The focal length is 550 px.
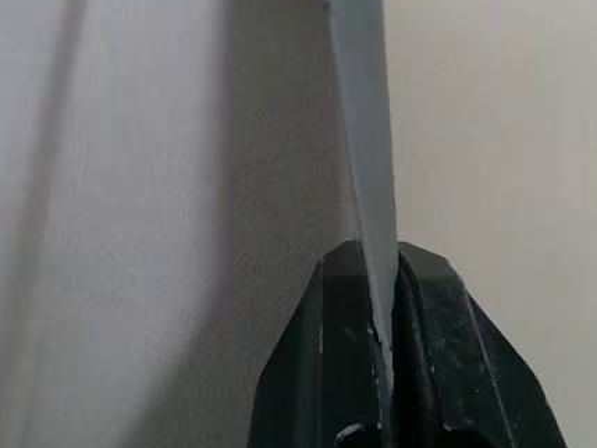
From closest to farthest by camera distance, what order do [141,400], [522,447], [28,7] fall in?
[522,447] < [141,400] < [28,7]

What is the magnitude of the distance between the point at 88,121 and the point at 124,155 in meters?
0.01

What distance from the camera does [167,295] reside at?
0.334 ft

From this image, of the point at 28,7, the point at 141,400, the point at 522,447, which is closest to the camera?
the point at 522,447

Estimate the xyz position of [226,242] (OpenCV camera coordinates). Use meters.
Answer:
(-0.014, 0.004, 0.108)

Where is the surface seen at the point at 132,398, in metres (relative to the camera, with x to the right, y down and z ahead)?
(-0.027, 0.029, 0.092)

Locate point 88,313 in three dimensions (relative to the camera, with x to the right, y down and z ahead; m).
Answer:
(-0.037, 0.016, 0.099)

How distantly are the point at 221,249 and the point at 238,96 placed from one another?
0.04 metres

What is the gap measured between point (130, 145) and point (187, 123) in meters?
0.01

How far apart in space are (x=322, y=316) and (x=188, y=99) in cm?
7.6

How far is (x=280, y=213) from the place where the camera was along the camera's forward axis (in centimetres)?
11.2

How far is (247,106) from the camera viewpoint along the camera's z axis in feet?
0.42

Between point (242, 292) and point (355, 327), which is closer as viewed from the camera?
point (355, 327)

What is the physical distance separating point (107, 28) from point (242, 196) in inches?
2.43

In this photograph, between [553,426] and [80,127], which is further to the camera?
[80,127]

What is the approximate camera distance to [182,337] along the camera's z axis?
98mm

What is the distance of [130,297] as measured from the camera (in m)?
0.10

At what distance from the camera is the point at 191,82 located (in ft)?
0.43

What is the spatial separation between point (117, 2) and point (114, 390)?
3.98 inches

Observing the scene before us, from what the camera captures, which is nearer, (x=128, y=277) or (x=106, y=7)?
(x=128, y=277)

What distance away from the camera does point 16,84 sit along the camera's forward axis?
128mm

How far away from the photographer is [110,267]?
0.10 m

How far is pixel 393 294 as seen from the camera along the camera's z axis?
75 mm
